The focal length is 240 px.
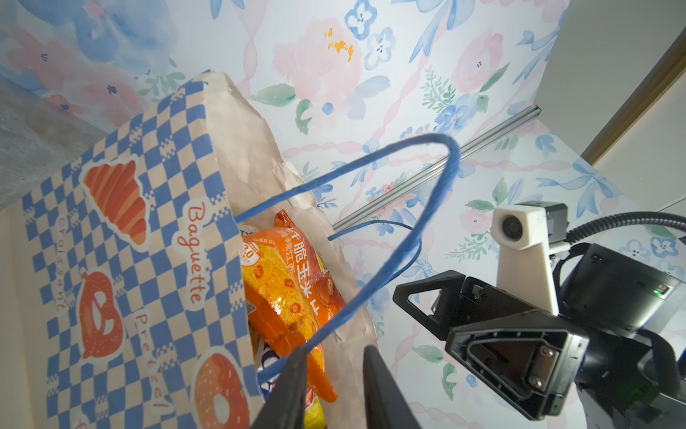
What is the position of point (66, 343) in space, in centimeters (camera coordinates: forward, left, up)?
(16.0, 18.1, -7.7)

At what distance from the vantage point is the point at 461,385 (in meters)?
0.70

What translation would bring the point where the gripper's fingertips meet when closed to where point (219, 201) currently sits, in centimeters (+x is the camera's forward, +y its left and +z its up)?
(3.4, 6.2, 6.0)

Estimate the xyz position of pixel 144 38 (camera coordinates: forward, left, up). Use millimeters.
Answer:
(342, 276, 243)

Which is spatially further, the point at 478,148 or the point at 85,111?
the point at 478,148

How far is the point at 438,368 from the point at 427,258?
322 millimetres

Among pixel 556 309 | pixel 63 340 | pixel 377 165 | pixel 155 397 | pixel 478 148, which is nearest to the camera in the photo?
pixel 155 397

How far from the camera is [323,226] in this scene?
0.28 m

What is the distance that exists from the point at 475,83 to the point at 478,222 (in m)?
0.41

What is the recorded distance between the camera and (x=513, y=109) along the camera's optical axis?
0.82 meters

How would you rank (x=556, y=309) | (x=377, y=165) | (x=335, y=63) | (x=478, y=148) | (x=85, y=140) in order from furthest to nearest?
1. (x=478, y=148)
2. (x=377, y=165)
3. (x=335, y=63)
4. (x=85, y=140)
5. (x=556, y=309)

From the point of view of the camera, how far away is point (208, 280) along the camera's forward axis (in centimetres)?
12.5

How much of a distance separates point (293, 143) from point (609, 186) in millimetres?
923

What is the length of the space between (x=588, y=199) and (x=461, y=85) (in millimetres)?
505

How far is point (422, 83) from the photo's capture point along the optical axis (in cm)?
60.9

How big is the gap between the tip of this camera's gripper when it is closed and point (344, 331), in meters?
0.21

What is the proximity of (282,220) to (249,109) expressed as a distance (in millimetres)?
107

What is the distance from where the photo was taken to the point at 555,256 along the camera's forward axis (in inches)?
7.78

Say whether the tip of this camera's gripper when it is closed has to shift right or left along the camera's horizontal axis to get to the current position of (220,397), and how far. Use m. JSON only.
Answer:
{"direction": "left", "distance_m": 0.057}

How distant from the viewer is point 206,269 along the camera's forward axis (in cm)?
12.6

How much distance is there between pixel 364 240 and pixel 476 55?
63.6cm

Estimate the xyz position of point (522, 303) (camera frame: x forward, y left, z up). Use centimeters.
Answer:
(19.1, -14.8, -6.2)

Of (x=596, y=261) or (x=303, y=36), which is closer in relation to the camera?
(x=596, y=261)

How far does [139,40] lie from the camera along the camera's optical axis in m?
0.34

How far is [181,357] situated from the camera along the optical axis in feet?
0.42

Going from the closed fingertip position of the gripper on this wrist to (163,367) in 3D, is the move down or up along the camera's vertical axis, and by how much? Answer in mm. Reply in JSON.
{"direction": "down", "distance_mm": 24}
